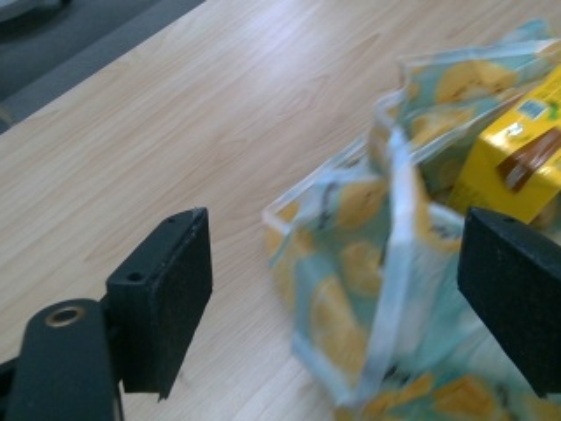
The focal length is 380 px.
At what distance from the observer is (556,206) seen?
0.249 m

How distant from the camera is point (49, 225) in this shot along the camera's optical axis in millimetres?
314

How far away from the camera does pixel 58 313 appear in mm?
67

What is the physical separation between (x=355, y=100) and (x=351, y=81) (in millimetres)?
24

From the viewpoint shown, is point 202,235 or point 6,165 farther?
point 6,165

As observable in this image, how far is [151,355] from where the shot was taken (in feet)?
0.231

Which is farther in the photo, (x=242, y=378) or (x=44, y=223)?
(x=44, y=223)

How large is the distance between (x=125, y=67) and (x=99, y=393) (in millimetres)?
409

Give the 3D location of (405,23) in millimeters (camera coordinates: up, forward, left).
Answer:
(182, 365, -122)

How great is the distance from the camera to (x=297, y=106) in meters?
0.335

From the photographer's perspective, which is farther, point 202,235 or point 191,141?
point 191,141

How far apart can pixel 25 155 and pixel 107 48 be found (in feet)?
3.971

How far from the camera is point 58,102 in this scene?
38.3 cm

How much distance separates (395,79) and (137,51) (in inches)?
10.47

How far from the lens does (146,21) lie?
141.7 cm

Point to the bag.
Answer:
(379, 290)

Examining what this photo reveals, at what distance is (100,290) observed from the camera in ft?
0.918

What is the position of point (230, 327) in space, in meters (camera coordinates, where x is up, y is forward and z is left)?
(-0.077, 0.252, 0.033)
